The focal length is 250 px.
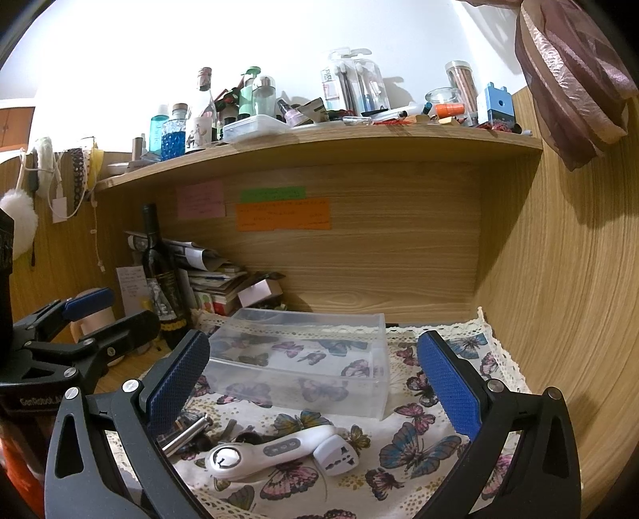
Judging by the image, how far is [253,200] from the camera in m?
0.51

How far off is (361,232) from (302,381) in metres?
0.31

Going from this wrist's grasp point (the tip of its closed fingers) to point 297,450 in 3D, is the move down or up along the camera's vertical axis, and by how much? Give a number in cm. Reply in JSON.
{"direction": "down", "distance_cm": 16.3}

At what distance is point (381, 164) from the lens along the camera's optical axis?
435 millimetres

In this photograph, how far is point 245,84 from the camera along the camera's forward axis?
37.7 centimetres

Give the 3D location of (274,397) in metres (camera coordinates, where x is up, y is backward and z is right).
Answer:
(-0.174, -0.289, -0.050)

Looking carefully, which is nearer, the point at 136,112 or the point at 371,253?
the point at 371,253

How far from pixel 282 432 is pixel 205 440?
0.10m

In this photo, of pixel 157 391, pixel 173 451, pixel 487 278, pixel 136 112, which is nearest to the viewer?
pixel 157 391

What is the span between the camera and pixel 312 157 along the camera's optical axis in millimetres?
362

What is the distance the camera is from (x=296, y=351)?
427 mm

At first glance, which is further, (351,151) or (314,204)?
(314,204)

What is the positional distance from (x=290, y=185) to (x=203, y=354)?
435 millimetres

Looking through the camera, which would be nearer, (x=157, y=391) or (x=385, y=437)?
(x=157, y=391)

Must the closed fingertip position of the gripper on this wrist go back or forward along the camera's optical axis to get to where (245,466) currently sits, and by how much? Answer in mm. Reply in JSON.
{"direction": "forward", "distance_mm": 50}

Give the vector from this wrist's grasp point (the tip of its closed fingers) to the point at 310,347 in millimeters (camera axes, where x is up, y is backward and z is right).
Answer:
(-115, -304, -6)

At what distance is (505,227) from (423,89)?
32.7 centimetres

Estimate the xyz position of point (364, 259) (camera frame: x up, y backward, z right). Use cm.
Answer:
(1.2, -49.6, 10.5)

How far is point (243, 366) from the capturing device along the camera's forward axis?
0.920 ft

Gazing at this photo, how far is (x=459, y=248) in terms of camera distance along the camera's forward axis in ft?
1.45

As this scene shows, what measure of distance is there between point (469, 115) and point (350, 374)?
16.35 inches

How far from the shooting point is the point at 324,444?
0.21m

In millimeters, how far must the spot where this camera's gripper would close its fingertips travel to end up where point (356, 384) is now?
165

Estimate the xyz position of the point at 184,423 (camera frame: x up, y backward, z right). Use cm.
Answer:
(-21.5, -24.9, -17.4)

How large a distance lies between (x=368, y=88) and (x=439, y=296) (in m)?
0.45

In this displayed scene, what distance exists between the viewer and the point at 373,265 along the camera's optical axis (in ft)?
1.62

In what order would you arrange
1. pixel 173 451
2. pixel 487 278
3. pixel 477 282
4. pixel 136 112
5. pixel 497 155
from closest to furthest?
pixel 173 451, pixel 497 155, pixel 487 278, pixel 477 282, pixel 136 112
